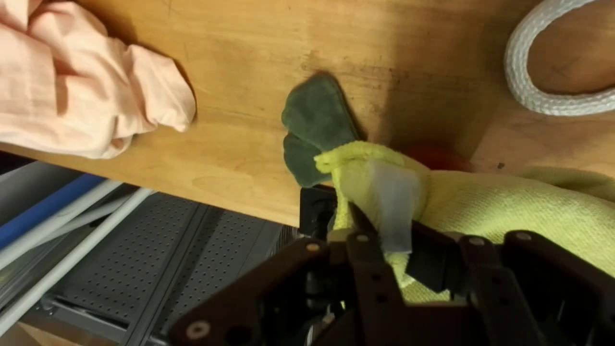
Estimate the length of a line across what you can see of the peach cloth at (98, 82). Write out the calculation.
Actual size ≈ 13.2 cm
Edges: (98, 19), (98, 158)
Size in pixels = 158 − 19 = 139 px
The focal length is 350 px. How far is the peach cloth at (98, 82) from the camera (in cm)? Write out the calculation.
Distance = focal length × actual size / size in pixels = 350 × 13.2 / 139 = 33.2 cm
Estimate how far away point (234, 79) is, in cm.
32.2
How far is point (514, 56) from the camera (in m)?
0.241
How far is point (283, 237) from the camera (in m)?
1.273
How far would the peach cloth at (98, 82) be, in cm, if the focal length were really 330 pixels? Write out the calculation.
Distance = focal length × actual size / size in pixels = 330 × 13.2 / 139 = 31.3 cm
